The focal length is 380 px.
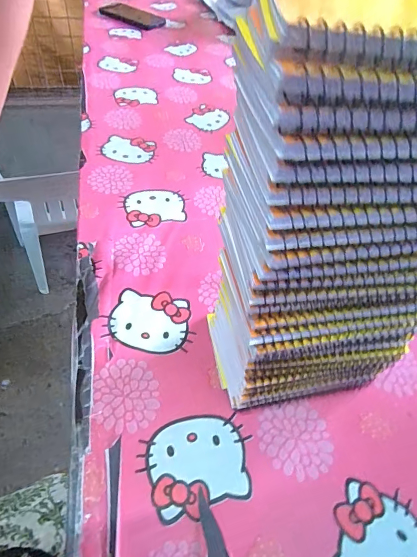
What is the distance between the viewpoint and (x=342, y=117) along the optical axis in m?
0.144

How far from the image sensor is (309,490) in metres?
0.295

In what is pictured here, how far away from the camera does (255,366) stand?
27.9cm

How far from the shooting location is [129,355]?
1.164ft

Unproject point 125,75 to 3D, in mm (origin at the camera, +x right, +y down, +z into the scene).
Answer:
(-166, -404, 765)

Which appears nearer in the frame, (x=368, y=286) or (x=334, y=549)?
(x=368, y=286)

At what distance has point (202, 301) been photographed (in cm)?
40.8

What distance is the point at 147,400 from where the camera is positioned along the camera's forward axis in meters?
0.329

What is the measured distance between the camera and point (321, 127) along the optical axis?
14.4 cm

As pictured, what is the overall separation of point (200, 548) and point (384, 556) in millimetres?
134

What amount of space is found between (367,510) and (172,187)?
427mm

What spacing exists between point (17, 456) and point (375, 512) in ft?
3.659

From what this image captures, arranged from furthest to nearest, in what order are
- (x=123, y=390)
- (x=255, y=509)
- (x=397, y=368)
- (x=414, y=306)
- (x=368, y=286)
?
(x=397, y=368), (x=123, y=390), (x=255, y=509), (x=414, y=306), (x=368, y=286)

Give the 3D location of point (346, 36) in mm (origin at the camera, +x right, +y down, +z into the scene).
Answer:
(46, -81, 130)

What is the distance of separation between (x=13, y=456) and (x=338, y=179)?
125.7 centimetres

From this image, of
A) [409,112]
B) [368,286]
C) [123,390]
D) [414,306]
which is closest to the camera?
[409,112]

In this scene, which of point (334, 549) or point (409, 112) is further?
point (334, 549)

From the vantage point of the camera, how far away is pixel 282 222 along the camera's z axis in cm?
17.4

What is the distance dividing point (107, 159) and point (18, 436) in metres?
0.959

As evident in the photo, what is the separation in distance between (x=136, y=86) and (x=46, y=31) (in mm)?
869

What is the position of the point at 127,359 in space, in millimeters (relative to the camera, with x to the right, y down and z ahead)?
(-75, 76, 351)

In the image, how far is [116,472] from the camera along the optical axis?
288 millimetres

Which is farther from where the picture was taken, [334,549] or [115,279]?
[115,279]
